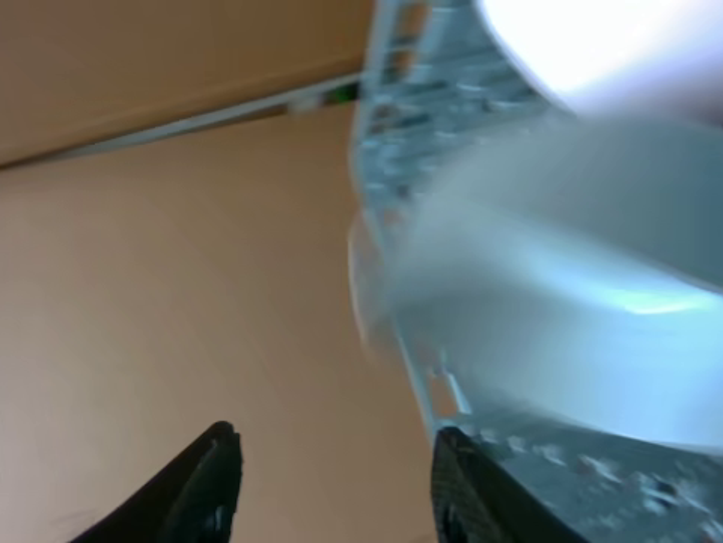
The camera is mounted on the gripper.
**nearer the camera? point (289, 344) or point (476, 481)**
Point (476, 481).

**Give the 3D distance separating point (469, 423) and point (476, 481).**
493 millimeters.

**Measure the straight-line distance from point (142, 67) to point (289, 344).**
403 millimeters.

**Depth of point (469, 423) from the viewer?**
535 millimeters.

**is point (142, 67) more distant from the lens than point (201, 334)**
No.

**Distance of point (9, 362) from the lens?**
642 millimeters.

**Point (380, 356): more than 900 millimeters from the lens or not?**
No.

